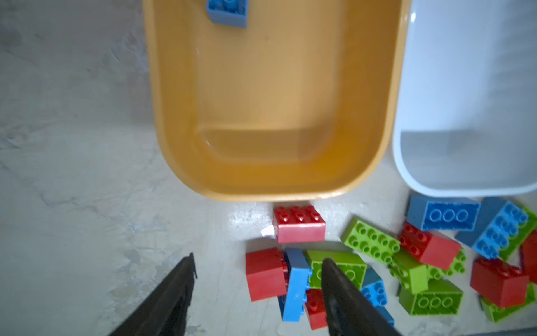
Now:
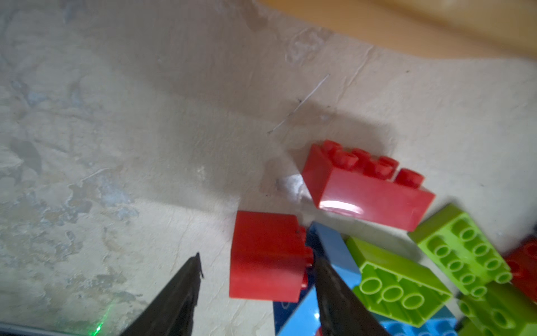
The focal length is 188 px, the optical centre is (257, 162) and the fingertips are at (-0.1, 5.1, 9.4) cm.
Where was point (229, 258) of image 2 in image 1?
[248, 283]
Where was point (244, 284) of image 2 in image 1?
[257, 291]
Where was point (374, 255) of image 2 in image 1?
[318, 256]
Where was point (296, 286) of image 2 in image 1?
[282, 284]
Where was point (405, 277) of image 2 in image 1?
[337, 263]
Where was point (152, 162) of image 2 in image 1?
[196, 241]
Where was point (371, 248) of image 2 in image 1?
[317, 253]
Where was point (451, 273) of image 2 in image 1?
[370, 253]
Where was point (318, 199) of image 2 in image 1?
[277, 239]
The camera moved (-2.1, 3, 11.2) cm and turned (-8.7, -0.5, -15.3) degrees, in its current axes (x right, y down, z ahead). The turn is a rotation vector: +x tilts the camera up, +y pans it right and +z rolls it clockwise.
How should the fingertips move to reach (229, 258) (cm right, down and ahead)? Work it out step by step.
Match in image 1: (248, 283)
Lens distortion: small, but non-square pixels can throw off triangulation
Estimated depth ≈ 13.4 cm
Right of the camera ≈ -2.0 cm
Down from the camera ≈ 6.4 cm
Offset = (right, down, depth) - fingertips = (-2.0, 6.4, 13.4) - (-0.1, 5.1, 9.4) = (-1.9, 1.3, 4.0) cm
Between the fingers? no
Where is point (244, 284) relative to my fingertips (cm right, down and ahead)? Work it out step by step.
Match in image 1: (257, 291)
Lens distortion: small, but non-square pixels can throw off triangulation
Estimated depth ≈ 10.0 cm
Right of the camera ≈ -0.7 cm
Down from the camera ≈ 6.1 cm
Offset = (right, down, depth) - fingertips = (-0.7, 6.1, 10.0) - (-0.1, 5.1, 9.4) = (-0.6, 1.0, 0.6) cm
Between the fingers? maybe
